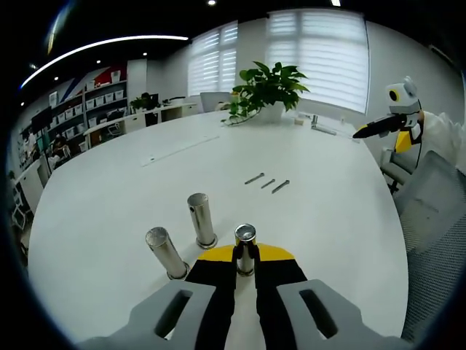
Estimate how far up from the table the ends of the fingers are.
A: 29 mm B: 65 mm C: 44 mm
C
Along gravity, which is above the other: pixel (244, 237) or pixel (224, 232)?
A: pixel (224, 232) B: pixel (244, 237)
B
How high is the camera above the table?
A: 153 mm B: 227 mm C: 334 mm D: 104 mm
A
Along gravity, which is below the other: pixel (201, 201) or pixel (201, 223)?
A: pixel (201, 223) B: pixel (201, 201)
A
